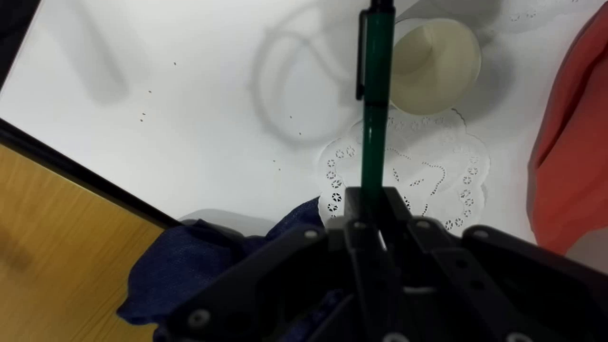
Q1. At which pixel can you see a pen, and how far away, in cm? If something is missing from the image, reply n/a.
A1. (x=376, y=95), 14.4 centimetres

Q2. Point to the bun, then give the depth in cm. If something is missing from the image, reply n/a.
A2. n/a

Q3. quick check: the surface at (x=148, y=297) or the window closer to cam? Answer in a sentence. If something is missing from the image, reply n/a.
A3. n/a

